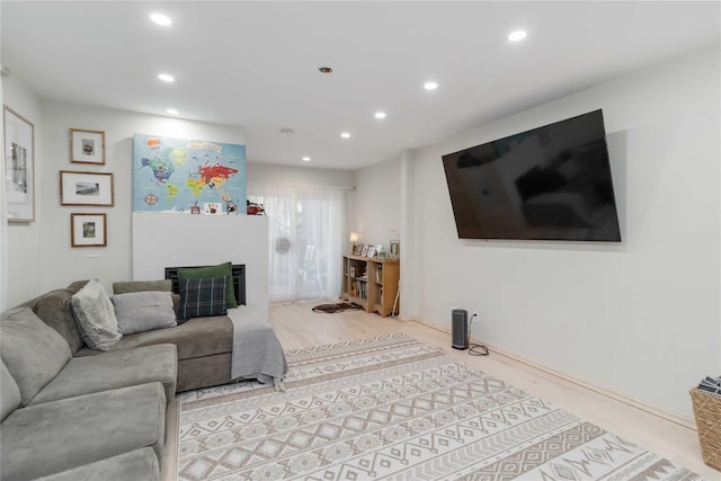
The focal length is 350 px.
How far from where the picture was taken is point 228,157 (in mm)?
3961

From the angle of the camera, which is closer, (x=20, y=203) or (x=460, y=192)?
(x=20, y=203)

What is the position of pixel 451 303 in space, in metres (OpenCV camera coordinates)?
(1.16, 0.81, 4.42)

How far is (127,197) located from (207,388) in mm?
2101

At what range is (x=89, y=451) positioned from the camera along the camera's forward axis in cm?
139

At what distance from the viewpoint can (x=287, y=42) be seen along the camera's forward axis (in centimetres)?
221

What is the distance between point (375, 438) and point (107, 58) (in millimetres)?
3161

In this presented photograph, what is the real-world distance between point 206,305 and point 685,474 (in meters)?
3.61

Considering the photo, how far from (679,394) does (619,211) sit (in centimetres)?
135

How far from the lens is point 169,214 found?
3.64m

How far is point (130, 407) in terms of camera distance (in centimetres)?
170

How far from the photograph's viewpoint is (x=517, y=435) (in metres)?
2.22

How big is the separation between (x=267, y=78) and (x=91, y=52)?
116 cm

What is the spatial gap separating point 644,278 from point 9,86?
499cm

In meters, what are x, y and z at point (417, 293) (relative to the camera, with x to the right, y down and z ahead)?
(0.82, 0.77, 5.00)

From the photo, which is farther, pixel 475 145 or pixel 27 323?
pixel 475 145

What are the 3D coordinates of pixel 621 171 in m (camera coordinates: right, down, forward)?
(2.04, -0.54, 2.70)

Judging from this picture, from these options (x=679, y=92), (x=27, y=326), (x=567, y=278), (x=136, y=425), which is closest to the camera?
(x=136, y=425)

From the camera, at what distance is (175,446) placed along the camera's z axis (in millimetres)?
2117

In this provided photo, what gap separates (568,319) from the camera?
309cm

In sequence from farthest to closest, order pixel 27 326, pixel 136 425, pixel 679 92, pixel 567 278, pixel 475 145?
1. pixel 475 145
2. pixel 567 278
3. pixel 679 92
4. pixel 27 326
5. pixel 136 425

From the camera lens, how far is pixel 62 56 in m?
2.42
